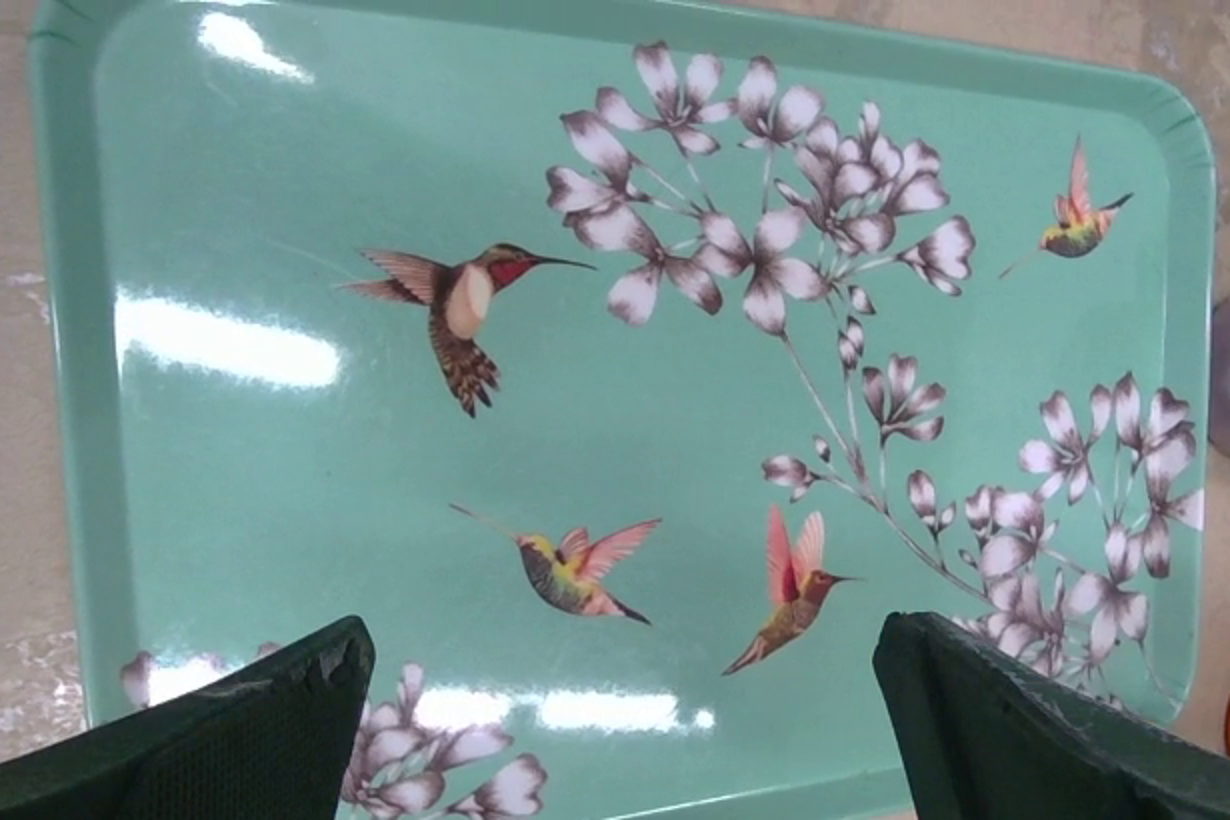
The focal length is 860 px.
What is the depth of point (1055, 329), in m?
0.379
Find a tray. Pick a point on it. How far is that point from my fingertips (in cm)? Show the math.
Where the fingertips would meet: at (643, 634), depth ≈ 14.8 cm
Tray: at (773, 391), depth ≈ 33.2 cm
Ahead = object depth - fingertip depth = 33.2 - 14.8 = 18.4 cm
Right of the fingertips ≈ 4.0 cm
Down from the fingertips ≈ -6.2 cm
Total distance = √(ahead² + right² + down²) = √(18.4² + 4.0² + (-6.2)²) = 19.8 cm
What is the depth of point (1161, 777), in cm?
7.9
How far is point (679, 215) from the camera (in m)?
0.312
